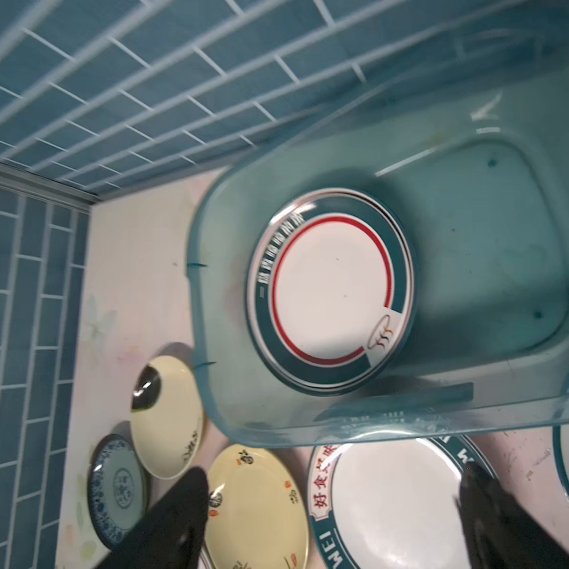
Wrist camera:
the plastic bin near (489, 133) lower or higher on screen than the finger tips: higher
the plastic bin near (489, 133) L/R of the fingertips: right
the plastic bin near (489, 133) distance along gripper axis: 0.255 meters
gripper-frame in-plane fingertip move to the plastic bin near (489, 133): 0.145 meters right / 0.080 meters up
